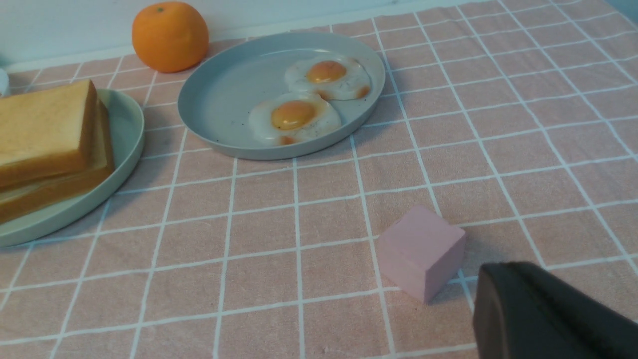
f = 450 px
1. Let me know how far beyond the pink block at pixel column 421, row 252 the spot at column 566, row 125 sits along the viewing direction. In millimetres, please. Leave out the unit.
109
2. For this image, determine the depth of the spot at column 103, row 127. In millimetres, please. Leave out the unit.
394
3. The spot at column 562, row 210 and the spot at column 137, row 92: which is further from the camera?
spot at column 137, row 92
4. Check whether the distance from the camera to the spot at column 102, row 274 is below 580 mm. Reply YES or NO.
YES
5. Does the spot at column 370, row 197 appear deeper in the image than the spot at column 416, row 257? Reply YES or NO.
YES
